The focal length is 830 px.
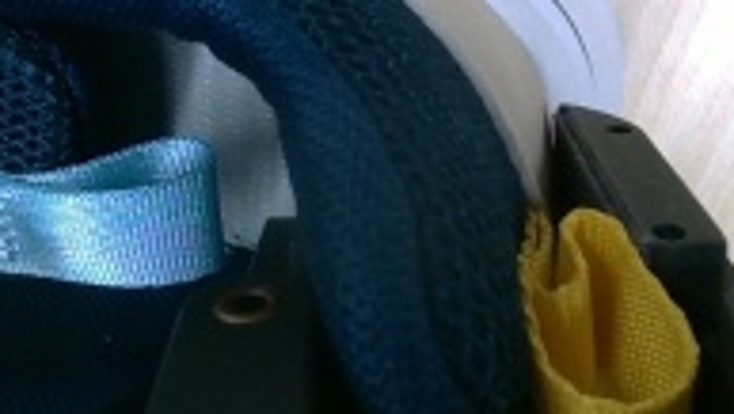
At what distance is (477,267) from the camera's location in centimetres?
7.4

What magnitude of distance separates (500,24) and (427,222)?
0.050 metres

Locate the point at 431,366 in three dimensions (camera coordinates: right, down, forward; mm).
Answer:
(5, 13, 70)

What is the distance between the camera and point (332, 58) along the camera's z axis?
0.249 ft

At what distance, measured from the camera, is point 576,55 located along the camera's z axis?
0.131 metres

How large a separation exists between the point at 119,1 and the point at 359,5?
0.023m

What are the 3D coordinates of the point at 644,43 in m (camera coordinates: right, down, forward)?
(0.057, -0.034, 0.166)

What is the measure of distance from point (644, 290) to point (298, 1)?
0.137 feet

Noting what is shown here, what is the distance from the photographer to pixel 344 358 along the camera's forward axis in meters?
0.072

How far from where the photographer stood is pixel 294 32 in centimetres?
7.6

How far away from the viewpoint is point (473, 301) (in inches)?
2.88

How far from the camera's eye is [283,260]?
8.3 cm

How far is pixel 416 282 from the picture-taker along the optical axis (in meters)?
0.071

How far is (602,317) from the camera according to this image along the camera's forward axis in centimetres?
7.9

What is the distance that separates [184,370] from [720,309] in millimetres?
46

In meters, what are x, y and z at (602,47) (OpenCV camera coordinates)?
(0.042, -0.028, 0.144)

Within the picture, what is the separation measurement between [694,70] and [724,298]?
10.7 cm

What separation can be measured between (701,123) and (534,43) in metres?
0.071
